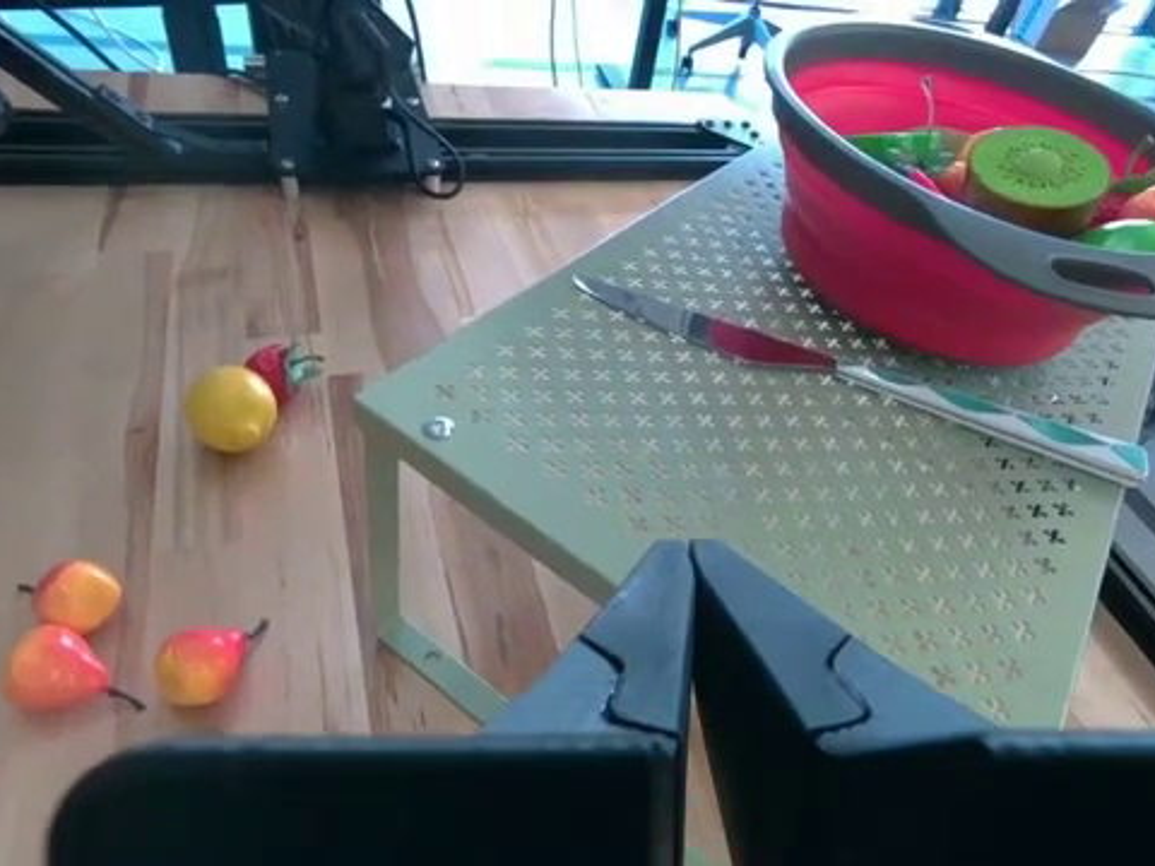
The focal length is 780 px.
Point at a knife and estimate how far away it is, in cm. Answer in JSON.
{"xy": [1093, 453], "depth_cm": 29.1}
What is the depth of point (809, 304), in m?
0.34
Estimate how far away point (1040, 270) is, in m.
0.23
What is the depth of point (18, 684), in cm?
29.7
